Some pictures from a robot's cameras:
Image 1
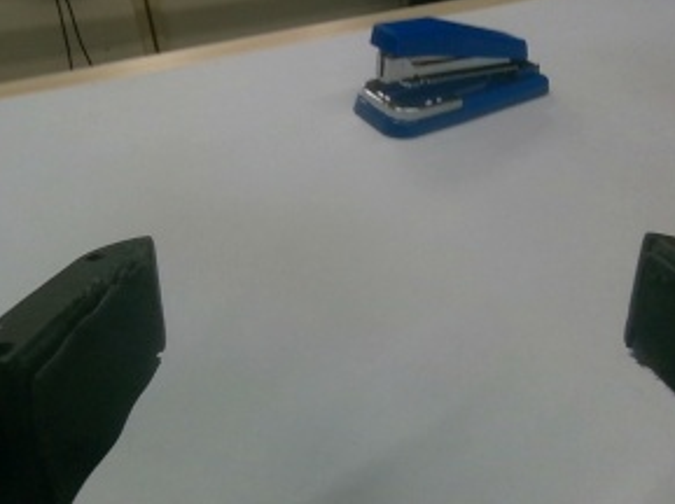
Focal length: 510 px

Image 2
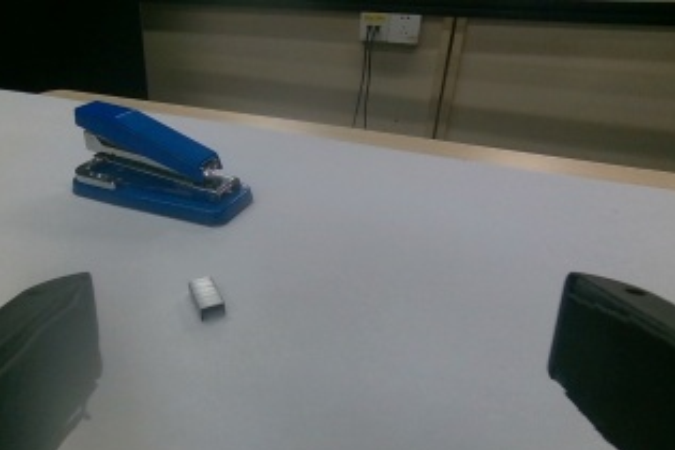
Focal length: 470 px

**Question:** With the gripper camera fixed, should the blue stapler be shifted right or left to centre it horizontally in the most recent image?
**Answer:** Right

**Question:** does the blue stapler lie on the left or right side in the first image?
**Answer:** Right

